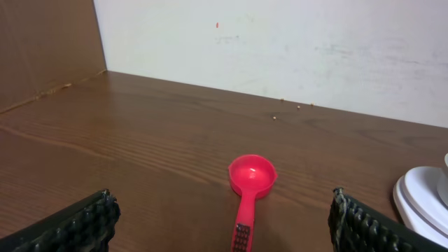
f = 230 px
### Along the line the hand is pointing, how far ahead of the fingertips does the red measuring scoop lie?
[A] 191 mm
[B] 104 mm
A

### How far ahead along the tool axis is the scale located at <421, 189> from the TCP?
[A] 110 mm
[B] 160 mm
B

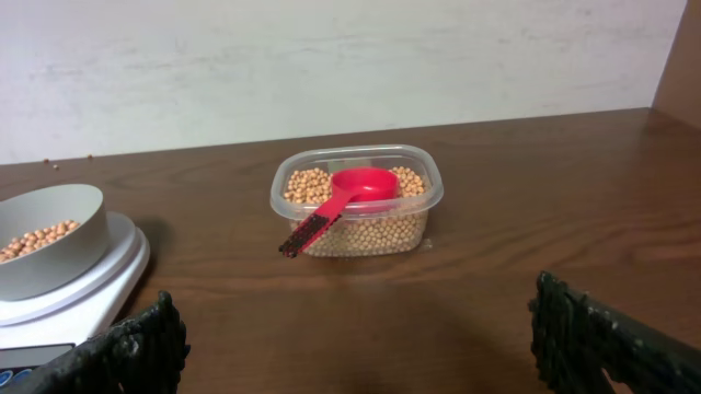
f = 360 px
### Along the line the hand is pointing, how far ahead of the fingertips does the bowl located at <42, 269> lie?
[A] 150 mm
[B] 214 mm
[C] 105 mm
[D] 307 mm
A

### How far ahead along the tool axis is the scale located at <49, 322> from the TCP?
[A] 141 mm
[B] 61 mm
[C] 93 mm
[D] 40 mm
A

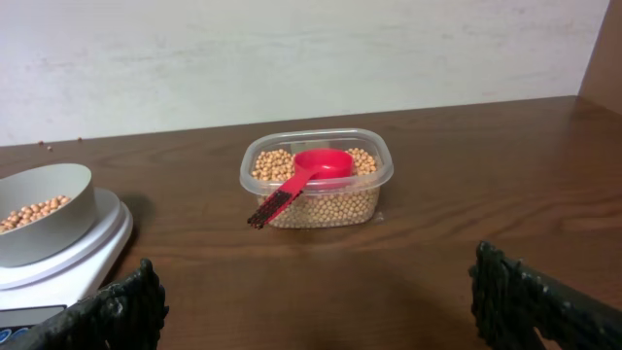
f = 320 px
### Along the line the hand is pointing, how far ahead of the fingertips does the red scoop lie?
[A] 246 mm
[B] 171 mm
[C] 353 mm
A

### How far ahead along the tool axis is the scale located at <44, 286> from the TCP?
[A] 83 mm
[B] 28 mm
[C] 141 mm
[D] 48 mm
C

